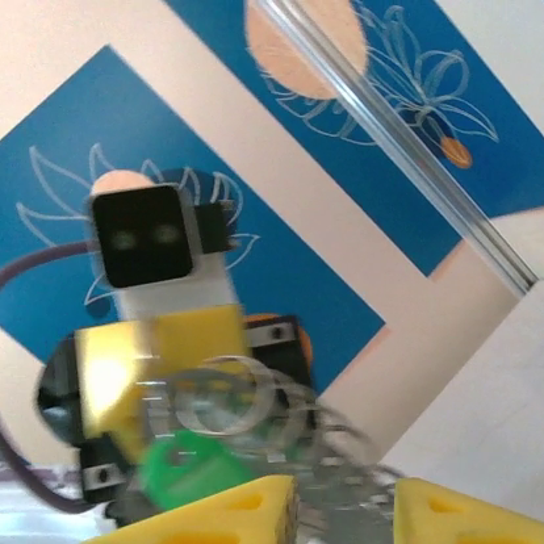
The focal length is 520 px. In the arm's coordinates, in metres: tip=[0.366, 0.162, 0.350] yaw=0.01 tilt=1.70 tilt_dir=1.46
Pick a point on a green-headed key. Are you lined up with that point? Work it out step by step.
Green-headed key: pixel (191, 471)
Where the gripper would land if it went straight down: below the image
Offset right in the image ≈ -0.038 m
Offset up in the image ≈ 0.030 m
Image right, in the arm's axes = (cos(yaw), sin(yaw)) = (cos(0.01), sin(0.01)) = (1.000, 0.010)
Image up, in the arm's axes = (-sin(yaw), cos(yaw)) = (-0.010, 1.000)
Move = offset right · image right + offset up · image up = -0.038 · (1.000, 0.010) + 0.030 · (-0.010, 1.000) = (-0.038, 0.030) m
New position = tip + move = (0.366, 0.162) + (-0.038, 0.030) = (0.328, 0.192) m
Distance to move = √((-0.038)² + 0.030²) = 0.048 m
Lined up (within 0.02 m)? 0.048 ≥ 0.02, so no
